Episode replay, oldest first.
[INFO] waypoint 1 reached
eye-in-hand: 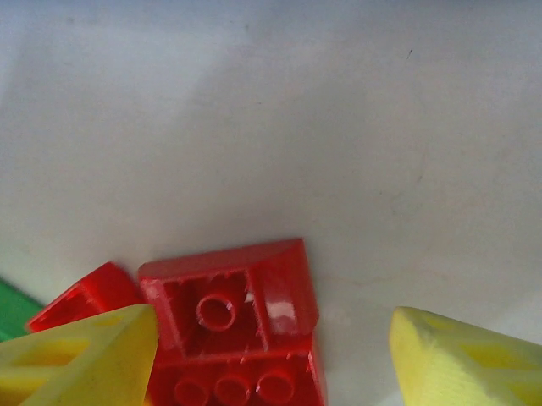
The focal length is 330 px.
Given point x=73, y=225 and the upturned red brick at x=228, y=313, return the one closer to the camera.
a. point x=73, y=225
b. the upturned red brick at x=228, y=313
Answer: b
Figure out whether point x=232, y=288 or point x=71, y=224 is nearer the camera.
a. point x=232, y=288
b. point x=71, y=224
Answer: a
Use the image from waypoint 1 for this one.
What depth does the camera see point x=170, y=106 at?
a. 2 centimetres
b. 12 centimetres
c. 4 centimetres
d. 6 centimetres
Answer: b
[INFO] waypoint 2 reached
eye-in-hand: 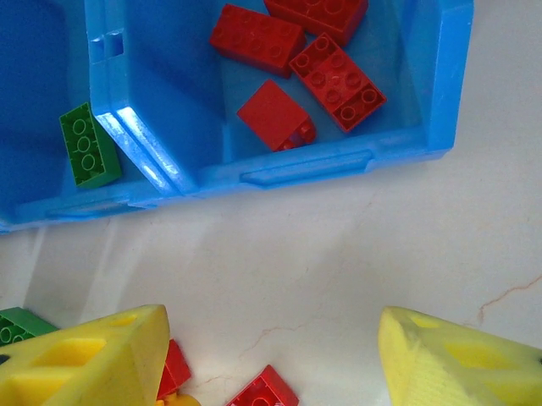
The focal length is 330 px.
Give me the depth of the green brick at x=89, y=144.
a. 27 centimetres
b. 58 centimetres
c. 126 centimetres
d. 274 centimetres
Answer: a
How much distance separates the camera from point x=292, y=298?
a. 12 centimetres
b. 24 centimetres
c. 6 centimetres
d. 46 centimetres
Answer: b
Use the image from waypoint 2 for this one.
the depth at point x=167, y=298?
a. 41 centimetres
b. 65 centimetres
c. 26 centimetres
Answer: c
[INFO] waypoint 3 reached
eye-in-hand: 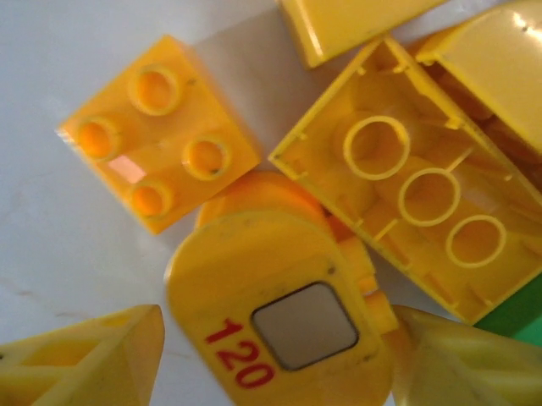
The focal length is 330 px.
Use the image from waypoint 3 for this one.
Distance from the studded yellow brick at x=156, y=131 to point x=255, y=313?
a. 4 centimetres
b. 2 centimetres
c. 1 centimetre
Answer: a
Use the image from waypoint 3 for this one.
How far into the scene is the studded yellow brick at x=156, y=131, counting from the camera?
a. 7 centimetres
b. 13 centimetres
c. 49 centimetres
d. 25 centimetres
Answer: a
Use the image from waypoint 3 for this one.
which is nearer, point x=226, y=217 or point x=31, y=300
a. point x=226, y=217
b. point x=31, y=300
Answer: a
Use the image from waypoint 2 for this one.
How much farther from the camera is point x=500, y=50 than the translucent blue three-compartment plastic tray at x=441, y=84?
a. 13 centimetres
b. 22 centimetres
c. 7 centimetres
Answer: c
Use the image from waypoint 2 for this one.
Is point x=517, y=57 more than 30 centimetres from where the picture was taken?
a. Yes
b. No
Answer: b
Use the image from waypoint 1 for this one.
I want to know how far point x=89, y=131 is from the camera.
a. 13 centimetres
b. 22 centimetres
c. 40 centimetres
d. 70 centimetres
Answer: a
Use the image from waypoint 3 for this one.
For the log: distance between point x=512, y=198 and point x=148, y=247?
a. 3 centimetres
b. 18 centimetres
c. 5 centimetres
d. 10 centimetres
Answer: d
